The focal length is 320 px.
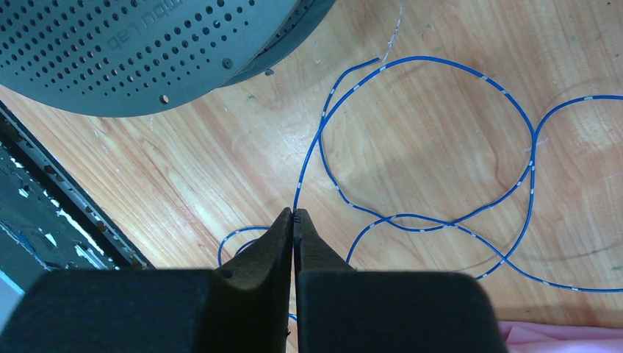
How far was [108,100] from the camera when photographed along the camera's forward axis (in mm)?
121

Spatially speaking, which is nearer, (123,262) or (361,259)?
(361,259)

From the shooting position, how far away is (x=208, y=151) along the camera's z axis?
0.653 feet

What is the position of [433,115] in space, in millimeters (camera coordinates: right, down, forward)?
(64, -30, 163)

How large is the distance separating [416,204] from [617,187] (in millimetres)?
98

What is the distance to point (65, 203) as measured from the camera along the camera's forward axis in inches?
9.90

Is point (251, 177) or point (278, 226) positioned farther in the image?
point (251, 177)

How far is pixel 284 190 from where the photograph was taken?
20.0 centimetres

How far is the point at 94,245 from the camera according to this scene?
0.850 ft

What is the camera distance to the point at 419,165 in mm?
176

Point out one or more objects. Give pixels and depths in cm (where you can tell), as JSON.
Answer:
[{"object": "cable", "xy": [411, 66]}, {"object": "spool", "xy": [147, 44], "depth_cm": 10.8}]

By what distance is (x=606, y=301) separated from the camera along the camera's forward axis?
0.188 meters

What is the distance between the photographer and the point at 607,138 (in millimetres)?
151

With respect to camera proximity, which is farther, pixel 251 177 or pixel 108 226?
pixel 108 226

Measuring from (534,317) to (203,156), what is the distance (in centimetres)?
23.6

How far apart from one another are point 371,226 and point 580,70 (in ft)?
0.424

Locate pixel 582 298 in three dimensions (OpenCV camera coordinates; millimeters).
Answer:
(166, 75, 190)

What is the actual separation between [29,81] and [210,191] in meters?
0.109
